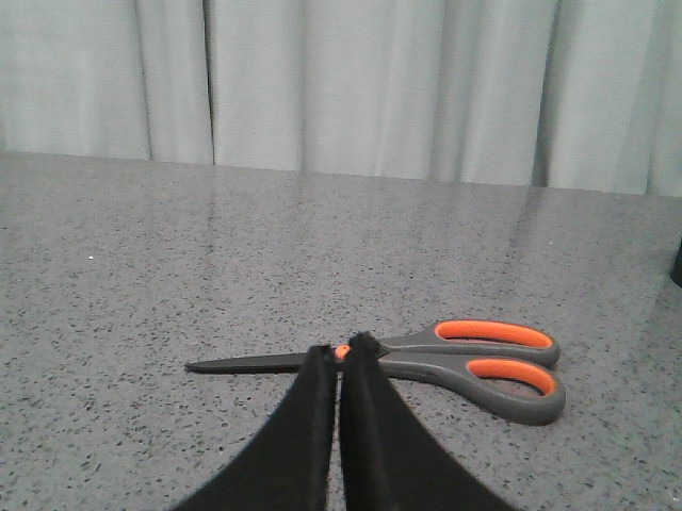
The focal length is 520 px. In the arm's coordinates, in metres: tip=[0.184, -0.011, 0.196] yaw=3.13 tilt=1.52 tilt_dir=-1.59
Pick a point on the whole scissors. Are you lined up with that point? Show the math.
Whole scissors: pixel (489, 333)
Where the gripper would land if lowered vertically: below the picture
Gap right in the picture: about 0.099 m
Gap up in the picture: about 0.169 m
Picture right, in the arm's axes = (cos(yaw), sin(yaw)) = (cos(3.13), sin(3.13)) = (-1.000, 0.012)
Picture up, in the arm's axes = (-sin(yaw), cos(yaw)) = (-0.012, -1.000)
Move = gap right * picture right + gap up * picture up = 0.099 * (-1.000, 0.012) + 0.169 * (-0.012, -1.000) = (-0.101, -0.168) m
Target = tip + move = (0.184, -0.011) + (-0.101, -0.168) = (0.083, -0.179) m
Length of the move = sqrt((-0.101)^2 + (-0.168)^2) = 0.196 m
Lined up (within 0.02 m)? 0.196 >= 0.02, so no
